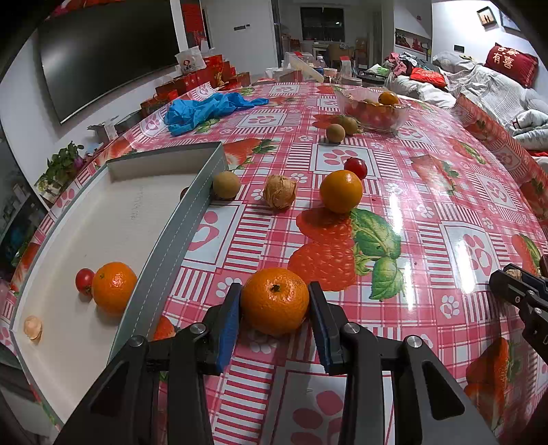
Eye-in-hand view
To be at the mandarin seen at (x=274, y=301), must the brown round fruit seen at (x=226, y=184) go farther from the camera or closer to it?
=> closer
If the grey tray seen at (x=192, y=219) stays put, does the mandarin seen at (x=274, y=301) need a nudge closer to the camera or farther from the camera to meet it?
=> farther
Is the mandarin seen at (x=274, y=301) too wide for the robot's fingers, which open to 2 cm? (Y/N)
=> Y
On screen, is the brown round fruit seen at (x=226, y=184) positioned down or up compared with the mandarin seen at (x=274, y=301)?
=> up
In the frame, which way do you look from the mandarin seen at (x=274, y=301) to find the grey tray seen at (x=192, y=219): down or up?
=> up
